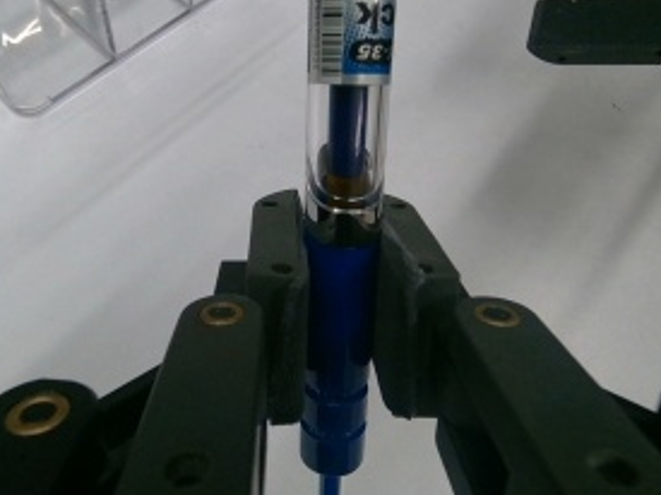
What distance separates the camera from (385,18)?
0.286 feet

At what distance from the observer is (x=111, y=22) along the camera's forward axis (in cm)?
20.3

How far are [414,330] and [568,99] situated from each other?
212 mm

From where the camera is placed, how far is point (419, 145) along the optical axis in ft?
0.73

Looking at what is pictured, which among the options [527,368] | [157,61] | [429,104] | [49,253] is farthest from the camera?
[429,104]

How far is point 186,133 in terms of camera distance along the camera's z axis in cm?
20.1

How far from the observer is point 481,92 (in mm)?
242

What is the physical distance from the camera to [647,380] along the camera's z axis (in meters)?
0.21

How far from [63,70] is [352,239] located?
0.528 feet

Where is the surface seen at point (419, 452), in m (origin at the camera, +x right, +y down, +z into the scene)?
(0.030, 0.069, 0.181)

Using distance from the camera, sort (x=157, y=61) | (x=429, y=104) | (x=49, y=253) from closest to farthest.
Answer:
(x=49, y=253) < (x=157, y=61) < (x=429, y=104)

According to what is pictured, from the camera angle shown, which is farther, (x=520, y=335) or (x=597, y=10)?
(x=597, y=10)

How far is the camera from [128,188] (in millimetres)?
188

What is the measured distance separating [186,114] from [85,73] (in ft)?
0.14

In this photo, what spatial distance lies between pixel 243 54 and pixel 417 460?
17.3 cm

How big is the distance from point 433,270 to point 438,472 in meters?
0.12

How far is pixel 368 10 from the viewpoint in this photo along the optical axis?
0.09m

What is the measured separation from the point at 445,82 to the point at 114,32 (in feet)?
0.48

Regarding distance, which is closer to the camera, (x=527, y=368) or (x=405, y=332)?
(x=527, y=368)

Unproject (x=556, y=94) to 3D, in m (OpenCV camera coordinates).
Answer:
(0.106, -0.072, 0.251)

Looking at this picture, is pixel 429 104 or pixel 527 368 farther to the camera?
pixel 429 104

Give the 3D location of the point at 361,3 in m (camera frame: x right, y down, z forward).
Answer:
(0.005, -0.040, 0.085)

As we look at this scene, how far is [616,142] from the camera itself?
24.9 centimetres
